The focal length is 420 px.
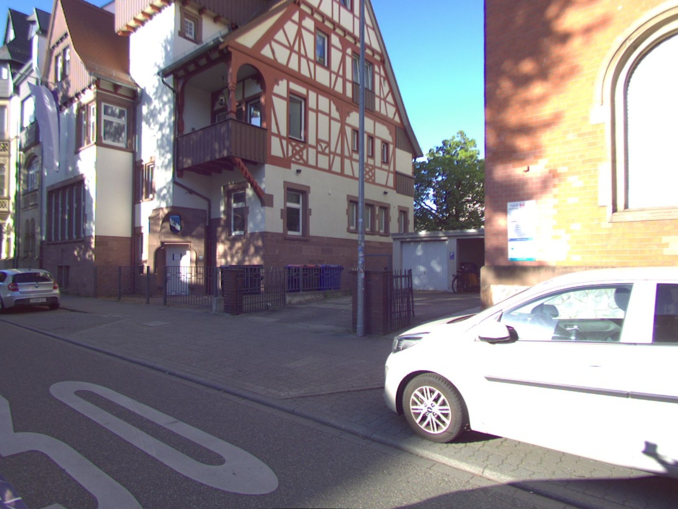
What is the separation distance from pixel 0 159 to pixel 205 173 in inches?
654

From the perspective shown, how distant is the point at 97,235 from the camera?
17.3m

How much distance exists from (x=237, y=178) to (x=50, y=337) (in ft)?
30.8

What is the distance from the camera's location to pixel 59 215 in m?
20.4

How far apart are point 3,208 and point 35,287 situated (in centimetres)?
1594

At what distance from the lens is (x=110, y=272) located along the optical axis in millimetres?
17698

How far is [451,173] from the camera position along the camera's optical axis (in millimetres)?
35690

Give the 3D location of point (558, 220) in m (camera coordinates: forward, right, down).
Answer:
(6.60, 3.30, -0.50)

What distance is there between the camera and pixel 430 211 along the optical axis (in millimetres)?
39029

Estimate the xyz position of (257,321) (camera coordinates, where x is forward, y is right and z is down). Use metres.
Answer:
(10.78, -2.11, 1.68)

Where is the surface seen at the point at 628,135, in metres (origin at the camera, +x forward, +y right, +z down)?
(6.19, 4.05, -1.63)

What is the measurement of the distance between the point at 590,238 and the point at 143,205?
16948 millimetres

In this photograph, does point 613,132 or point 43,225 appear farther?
point 43,225

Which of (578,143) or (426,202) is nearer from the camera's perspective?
(578,143)

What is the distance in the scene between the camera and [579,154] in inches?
251

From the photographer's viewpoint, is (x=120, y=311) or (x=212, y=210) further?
(x=212, y=210)

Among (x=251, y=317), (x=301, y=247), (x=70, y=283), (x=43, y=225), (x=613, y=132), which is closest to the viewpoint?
(x=613, y=132)

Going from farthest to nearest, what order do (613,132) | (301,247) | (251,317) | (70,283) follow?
(70,283)
(301,247)
(251,317)
(613,132)

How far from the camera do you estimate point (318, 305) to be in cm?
1433

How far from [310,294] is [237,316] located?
429 cm

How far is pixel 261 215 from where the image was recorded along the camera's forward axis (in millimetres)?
15890

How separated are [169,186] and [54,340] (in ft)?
29.9

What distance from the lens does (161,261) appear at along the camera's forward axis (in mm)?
17361
